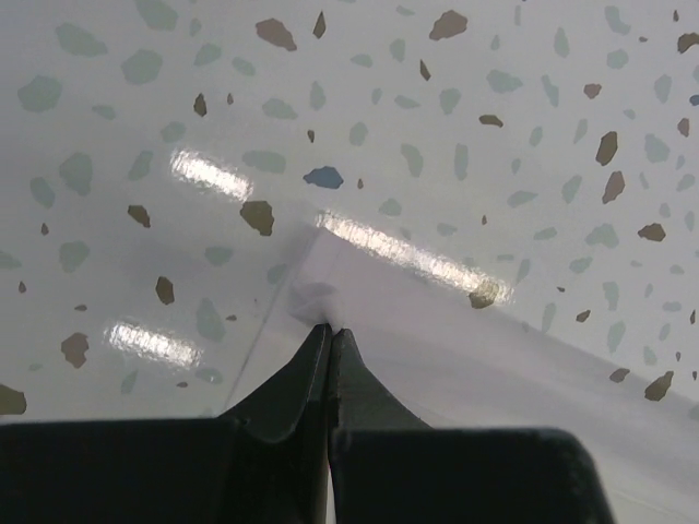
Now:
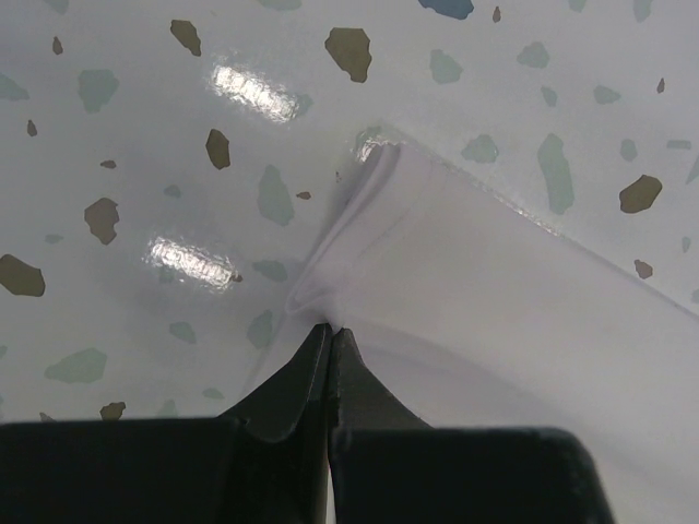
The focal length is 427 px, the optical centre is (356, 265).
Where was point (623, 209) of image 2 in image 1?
[474, 305]
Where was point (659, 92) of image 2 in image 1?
[483, 224]
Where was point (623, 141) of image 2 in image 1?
[464, 258]
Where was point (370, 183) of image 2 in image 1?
[281, 305]
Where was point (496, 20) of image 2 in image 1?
[360, 187]
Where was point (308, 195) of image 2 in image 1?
[235, 317]
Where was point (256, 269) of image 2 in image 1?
[197, 376]
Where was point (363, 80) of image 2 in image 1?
[269, 234]
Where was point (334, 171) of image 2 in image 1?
[253, 299]
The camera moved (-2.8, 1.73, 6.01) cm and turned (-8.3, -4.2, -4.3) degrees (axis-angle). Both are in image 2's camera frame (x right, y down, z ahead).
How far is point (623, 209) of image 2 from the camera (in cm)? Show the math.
Match in image 1: (474, 305)
Lens distortion: small
Without the rotation = (474, 305) rotated by (8.3, 4.2, 4.3) degrees = (507, 253)
Parallax in x = 507 - 623 = -116 px
Pixels from centre = 507 - 356 = 151 px
Depth = (focal length * move right - pixels from centre * move ahead) / parallax = (427 * (-2.8) - 151 * 6.01) / (-116) = (-1195.6 - 907.51) / (-116) = -2103.11 / (-116) = 18.1 cm
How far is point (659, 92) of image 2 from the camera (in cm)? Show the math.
Match in image 1: (483, 224)
Lens distortion: small
Without the rotation = (483, 224) rotated by (8.3, 4.2, 4.3) degrees = (527, 170)
Parallax in x = 527 - 659 = -132 px
Pixels from centre = 527 - 356 = 171 px
Depth = (focal length * move right - pixels from centre * move ahead) / parallax = (427 * (-2.8) - 171 * 6.01) / (-132) = (-1195.6 - 1027.71) / (-132) = -2223.31 / (-132) = 16.8 cm
